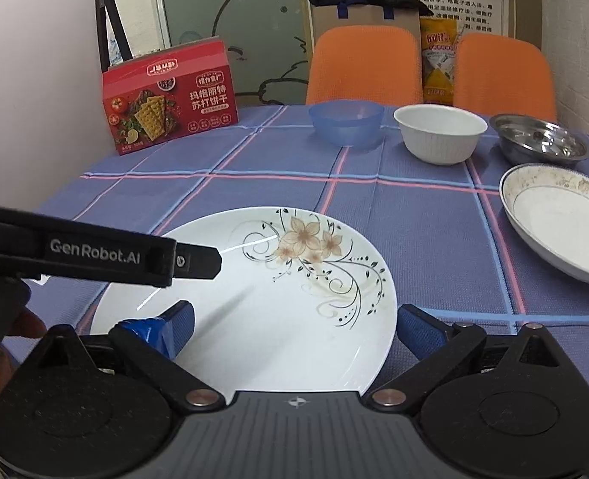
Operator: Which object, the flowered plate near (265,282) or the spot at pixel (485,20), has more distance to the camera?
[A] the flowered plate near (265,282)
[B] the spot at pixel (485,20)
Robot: [B] the spot at pixel (485,20)
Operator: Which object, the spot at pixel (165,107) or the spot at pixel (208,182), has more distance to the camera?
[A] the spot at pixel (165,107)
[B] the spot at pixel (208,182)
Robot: [A] the spot at pixel (165,107)
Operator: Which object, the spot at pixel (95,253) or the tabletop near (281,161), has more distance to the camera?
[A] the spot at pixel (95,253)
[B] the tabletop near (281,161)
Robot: [B] the tabletop near (281,161)
